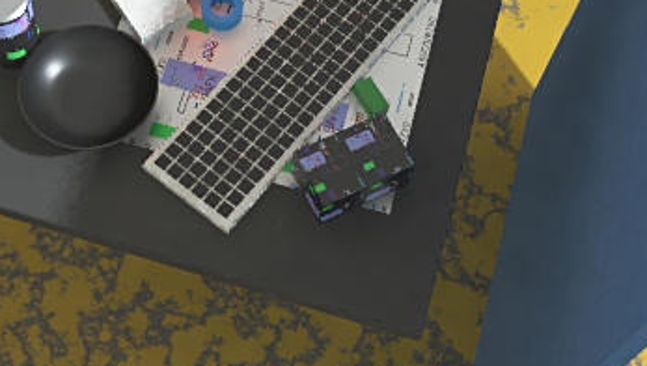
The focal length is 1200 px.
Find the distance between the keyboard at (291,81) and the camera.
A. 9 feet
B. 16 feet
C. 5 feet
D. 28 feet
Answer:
C
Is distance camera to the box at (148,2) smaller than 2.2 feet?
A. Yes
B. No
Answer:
B
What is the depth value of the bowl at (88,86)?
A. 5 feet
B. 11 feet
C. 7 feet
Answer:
A
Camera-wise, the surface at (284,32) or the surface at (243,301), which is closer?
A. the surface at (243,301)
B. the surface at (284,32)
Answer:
B
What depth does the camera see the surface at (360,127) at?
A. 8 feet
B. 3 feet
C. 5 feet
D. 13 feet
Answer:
C
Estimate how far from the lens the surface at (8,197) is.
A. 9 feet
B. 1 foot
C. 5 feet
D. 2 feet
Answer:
C
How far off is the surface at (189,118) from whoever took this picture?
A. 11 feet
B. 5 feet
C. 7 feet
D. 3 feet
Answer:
B
